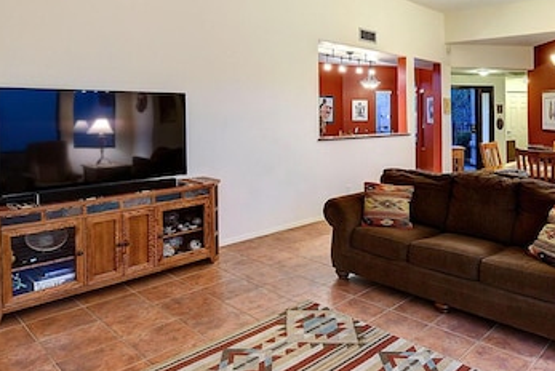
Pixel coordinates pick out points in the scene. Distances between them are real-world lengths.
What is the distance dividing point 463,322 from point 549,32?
5.27 metres

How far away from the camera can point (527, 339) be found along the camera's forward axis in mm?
2627

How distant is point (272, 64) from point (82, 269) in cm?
280

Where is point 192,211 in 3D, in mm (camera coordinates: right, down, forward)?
(-736, 221, 4441)

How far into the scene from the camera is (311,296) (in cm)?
357

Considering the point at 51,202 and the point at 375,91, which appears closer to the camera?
the point at 51,202

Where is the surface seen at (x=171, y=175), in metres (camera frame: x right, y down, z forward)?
(-0.90, -0.12, 4.32)

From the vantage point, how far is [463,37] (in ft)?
22.8

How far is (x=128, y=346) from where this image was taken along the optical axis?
309 cm

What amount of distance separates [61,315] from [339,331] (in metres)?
2.01

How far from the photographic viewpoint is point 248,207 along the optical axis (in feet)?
17.0

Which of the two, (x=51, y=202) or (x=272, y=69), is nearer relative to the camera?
(x=51, y=202)

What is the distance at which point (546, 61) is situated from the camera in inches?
267

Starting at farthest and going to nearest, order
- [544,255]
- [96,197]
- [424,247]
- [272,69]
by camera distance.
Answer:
[272,69] > [96,197] > [424,247] > [544,255]

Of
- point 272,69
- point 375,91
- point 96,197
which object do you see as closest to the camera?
point 96,197

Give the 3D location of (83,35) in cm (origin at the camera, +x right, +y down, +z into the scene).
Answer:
(-156, -127, 399)

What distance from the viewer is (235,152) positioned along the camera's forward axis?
16.4 feet

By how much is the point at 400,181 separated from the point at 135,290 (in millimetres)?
2381

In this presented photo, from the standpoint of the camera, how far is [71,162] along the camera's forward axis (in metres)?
3.80

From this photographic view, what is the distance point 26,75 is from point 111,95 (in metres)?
0.57

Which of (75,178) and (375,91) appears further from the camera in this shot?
(375,91)

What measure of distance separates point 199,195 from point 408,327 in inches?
89.3

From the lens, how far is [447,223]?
11.4 ft
